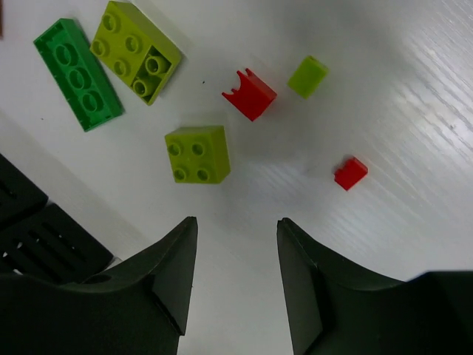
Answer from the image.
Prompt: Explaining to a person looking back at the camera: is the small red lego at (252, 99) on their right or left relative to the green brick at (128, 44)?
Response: left

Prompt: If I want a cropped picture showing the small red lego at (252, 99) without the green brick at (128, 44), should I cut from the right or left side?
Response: left

